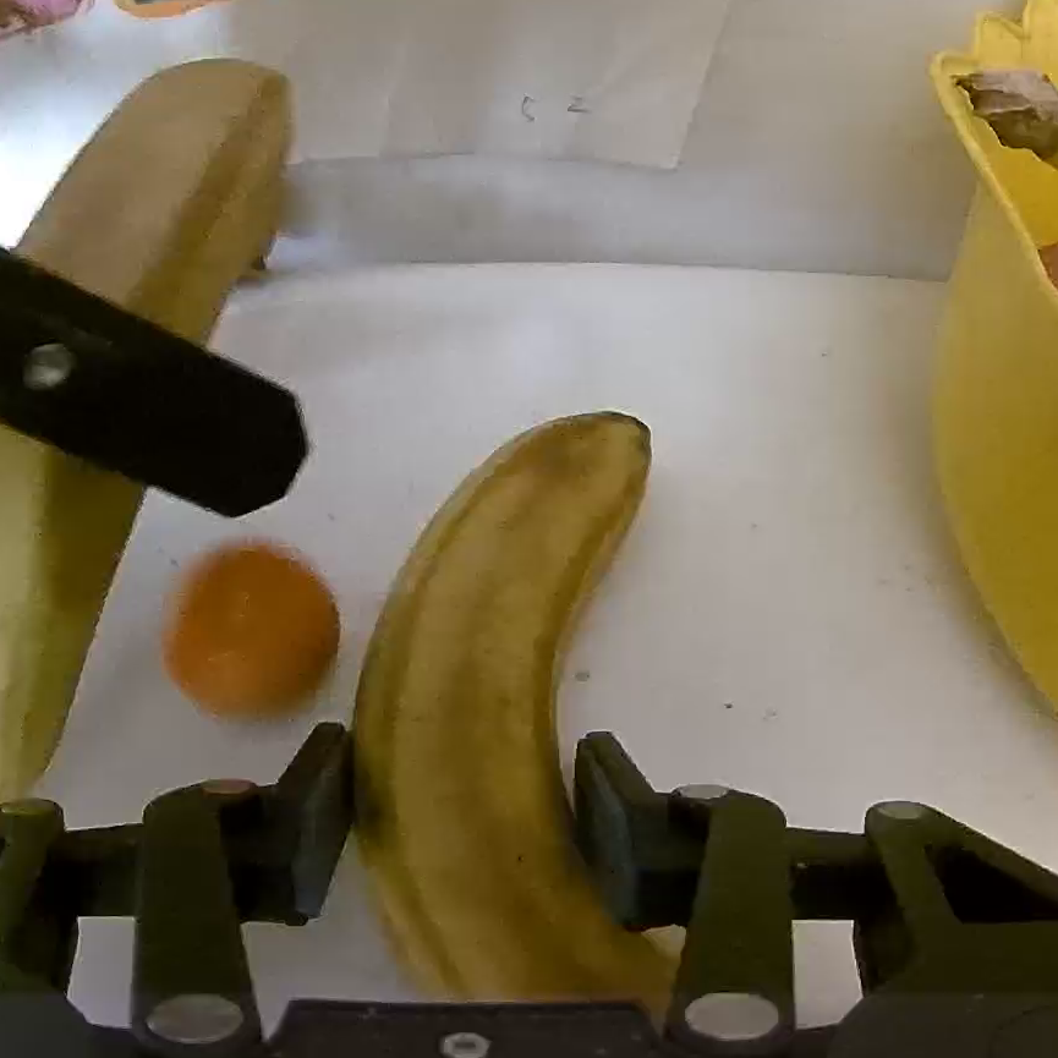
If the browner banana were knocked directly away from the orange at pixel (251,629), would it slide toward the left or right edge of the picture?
Right.

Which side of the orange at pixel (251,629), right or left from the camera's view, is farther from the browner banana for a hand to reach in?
Left.

